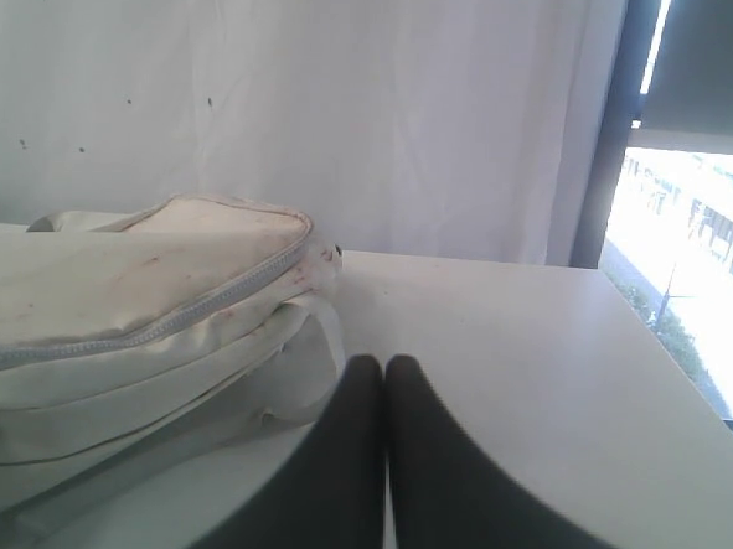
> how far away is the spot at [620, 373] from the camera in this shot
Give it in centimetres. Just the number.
56.1
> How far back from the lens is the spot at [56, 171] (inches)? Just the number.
32.7
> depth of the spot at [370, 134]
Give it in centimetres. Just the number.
79.5
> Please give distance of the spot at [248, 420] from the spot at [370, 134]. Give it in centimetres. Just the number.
46.2
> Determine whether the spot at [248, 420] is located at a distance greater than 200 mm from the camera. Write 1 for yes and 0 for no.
1
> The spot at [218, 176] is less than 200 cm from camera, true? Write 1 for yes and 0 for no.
1
